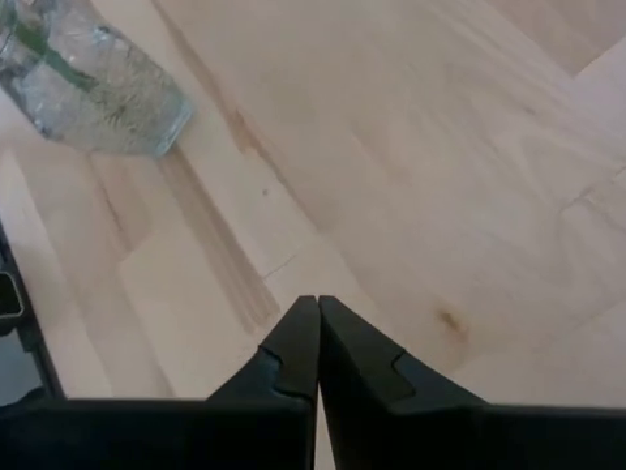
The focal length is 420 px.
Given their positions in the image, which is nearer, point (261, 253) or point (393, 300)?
point (393, 300)

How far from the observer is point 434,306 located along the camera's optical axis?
0.217 m

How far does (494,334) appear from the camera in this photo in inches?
8.12

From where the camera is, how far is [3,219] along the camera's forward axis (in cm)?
34.9

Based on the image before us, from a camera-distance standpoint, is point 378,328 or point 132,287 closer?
point 378,328

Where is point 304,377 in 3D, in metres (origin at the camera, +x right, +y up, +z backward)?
(-0.001, -0.021, -0.063)

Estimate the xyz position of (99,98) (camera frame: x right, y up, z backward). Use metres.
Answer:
(-0.115, 0.073, -0.216)

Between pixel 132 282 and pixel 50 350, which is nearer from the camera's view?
pixel 132 282

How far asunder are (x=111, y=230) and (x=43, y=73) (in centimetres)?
13.0

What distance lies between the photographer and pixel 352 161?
0.792ft

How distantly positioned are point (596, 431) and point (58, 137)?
0.250 meters

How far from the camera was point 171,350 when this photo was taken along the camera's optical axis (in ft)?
0.885

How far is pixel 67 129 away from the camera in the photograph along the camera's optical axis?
0.215 m

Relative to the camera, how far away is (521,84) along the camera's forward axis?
0.215 meters

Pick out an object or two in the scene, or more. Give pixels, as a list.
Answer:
- clear glass vase (69, 78)

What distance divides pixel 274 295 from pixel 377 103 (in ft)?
0.410

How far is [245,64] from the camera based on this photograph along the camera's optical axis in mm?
276

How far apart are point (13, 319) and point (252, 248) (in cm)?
20.5
